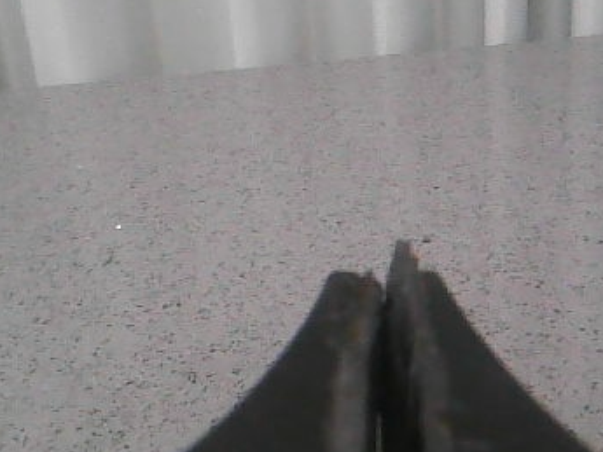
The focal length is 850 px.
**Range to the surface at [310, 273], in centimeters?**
48.0 centimeters

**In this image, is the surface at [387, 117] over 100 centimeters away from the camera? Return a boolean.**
false

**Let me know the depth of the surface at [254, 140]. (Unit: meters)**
0.647 meters

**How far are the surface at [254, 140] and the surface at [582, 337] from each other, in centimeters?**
31.8 centimeters

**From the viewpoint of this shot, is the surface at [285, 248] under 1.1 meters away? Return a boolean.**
true

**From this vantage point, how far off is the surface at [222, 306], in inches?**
18.1 inches

